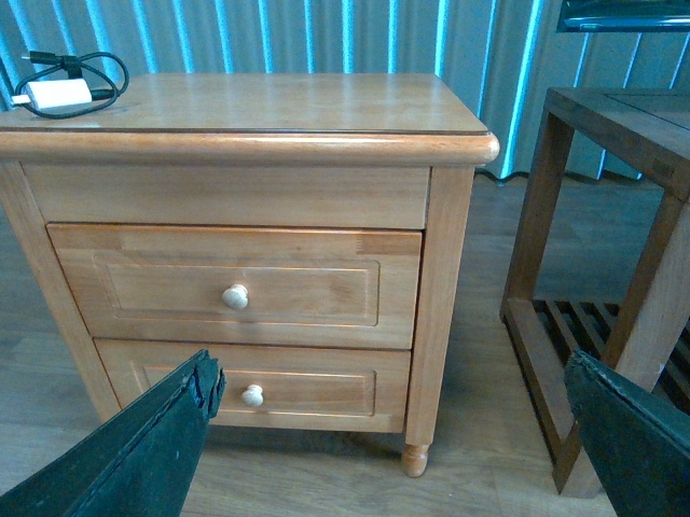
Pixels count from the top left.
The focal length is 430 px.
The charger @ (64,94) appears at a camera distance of 38.9cm.
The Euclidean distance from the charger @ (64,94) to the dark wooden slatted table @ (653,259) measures 56.8cm.
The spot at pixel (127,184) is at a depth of 39.0cm.
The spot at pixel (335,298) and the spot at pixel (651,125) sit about 39.6cm from each other.
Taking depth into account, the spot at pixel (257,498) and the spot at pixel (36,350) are 58.3cm apart.
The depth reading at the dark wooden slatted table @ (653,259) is 40.0cm.
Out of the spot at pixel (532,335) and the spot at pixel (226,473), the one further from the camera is the spot at pixel (532,335).
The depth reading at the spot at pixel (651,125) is 46.8cm.
